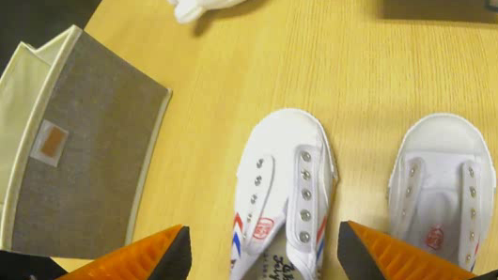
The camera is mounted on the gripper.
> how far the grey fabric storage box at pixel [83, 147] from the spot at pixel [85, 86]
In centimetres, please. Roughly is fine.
Around 7cm
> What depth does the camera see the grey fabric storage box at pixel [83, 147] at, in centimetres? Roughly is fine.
Around 27cm
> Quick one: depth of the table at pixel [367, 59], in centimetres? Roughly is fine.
Around 29cm
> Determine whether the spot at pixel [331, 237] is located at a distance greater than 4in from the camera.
Yep
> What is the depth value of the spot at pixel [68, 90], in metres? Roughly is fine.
Around 0.25m
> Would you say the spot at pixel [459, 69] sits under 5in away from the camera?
Nope
